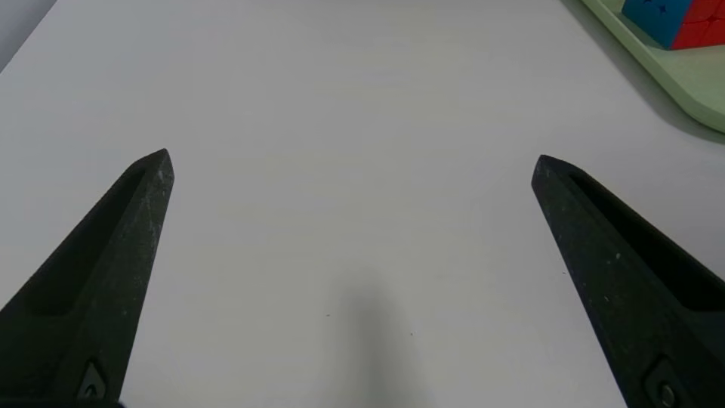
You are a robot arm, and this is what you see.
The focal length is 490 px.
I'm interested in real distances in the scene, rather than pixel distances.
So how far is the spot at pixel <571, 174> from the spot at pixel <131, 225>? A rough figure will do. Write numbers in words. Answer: Ten centimetres
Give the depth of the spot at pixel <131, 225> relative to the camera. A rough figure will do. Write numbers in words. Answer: Nine centimetres
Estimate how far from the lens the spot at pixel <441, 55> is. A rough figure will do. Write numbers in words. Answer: Thirty-two centimetres
